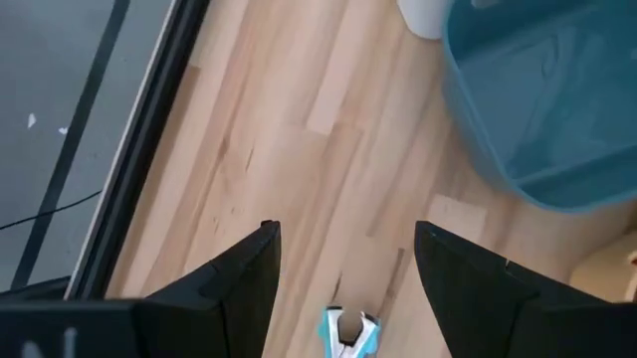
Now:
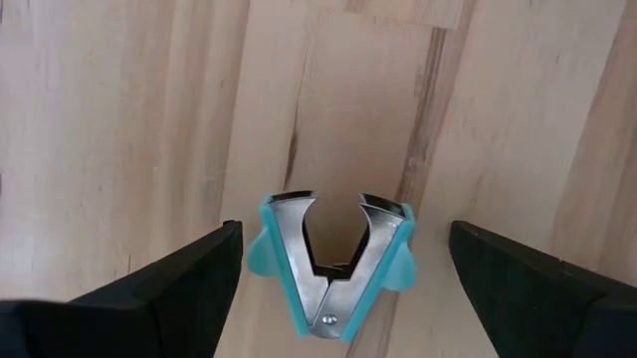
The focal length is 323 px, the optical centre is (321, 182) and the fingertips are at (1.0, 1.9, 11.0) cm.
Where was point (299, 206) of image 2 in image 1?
[337, 313]
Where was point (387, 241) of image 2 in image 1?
[369, 333]
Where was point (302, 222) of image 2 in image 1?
[337, 319]
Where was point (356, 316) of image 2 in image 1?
out of view
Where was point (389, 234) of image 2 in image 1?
[370, 331]
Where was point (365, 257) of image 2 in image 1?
[360, 338]
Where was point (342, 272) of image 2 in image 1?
[350, 343]
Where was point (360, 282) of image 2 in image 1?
[357, 349]
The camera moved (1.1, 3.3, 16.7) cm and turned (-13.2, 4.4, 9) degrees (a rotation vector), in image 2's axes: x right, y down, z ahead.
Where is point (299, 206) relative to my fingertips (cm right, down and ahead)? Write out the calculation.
Same point in image 1: (337, 313)
Lens distortion: small, but the shift is too small to rely on once the turn is undone
Depth: about 9.4 cm
Right of the camera = (x - centre x) * depth / focal length = (299 - 321) * 9.4 / 323 = -0.6 cm
Down from the camera = (y - centre y) * depth / focal length = (206 - 182) * 9.4 / 323 = 0.7 cm
From the fingertips = (right, down, depth) - fingertips = (-0.6, 0.7, 9.4) - (1.0, 1.9, 11.0) = (-1.6, -1.2, -1.6) cm
Between the fingers? maybe
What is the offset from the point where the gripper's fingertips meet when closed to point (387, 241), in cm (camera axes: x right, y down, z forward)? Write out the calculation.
Same point in image 1: (369, 333)
Lens distortion: small, but the shift is too small to rely on once the turn is undone
Depth: about 9.1 cm
Right of the camera = (x - centre x) * depth / focal length = (387 - 321) * 9.1 / 323 = 1.9 cm
Down from the camera = (y - centre y) * depth / focal length = (241 - 182) * 9.1 / 323 = 1.7 cm
From the fingertips = (right, down, depth) - fingertips = (1.9, 1.7, 9.1) - (1.0, 1.9, 11.0) = (0.9, -0.2, -1.9) cm
Between the fingers? yes
